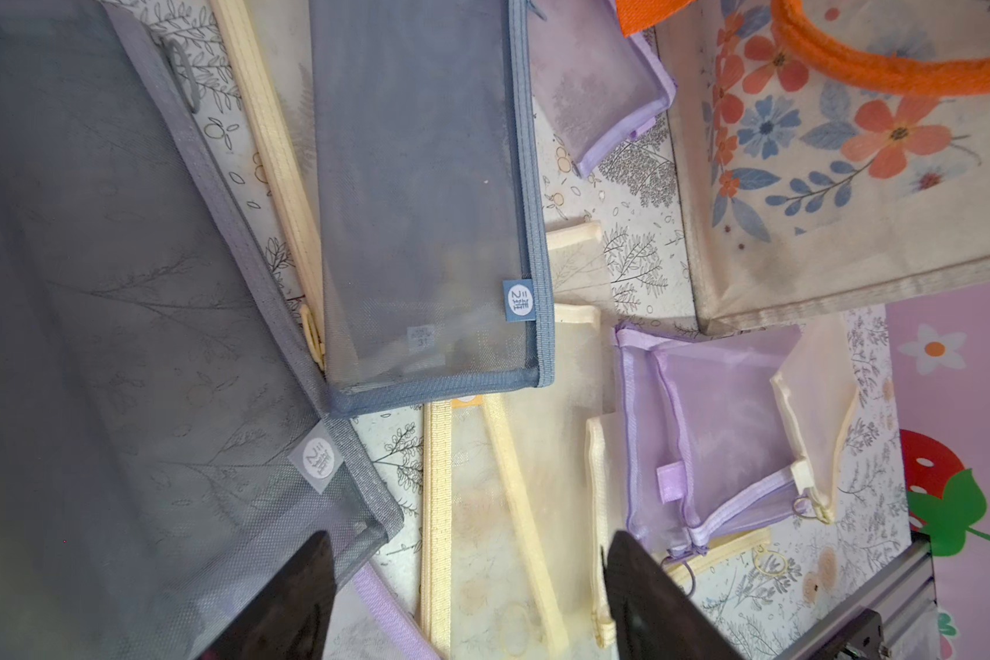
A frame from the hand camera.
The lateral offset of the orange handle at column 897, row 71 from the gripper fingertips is 20.7 centimetres right.
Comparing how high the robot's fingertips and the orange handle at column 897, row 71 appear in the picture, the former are lower.
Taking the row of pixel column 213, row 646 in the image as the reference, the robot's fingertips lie above it.
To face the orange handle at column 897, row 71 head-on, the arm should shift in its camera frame up.
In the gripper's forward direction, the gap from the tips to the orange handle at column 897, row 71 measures 16.1 centimetres.
